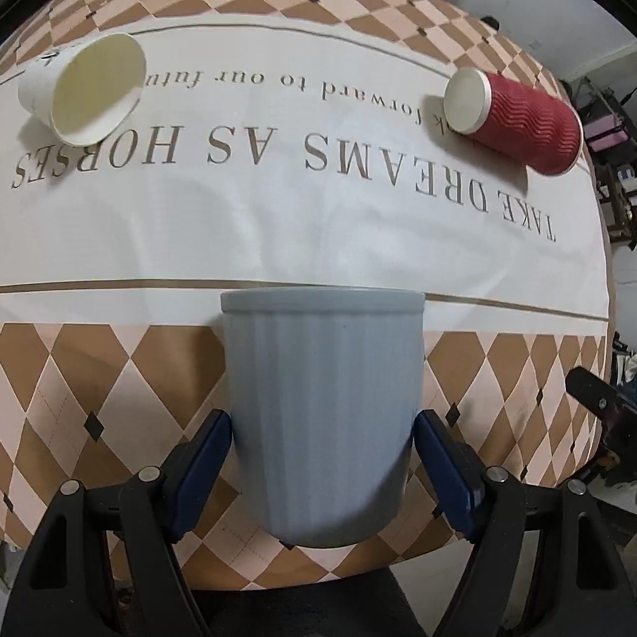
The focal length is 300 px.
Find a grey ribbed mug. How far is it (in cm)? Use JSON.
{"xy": [325, 366], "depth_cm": 8.6}
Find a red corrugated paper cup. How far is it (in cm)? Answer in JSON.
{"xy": [502, 113], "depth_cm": 14.2}
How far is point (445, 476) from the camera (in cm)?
7.8
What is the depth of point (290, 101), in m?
0.155
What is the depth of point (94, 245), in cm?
13.0
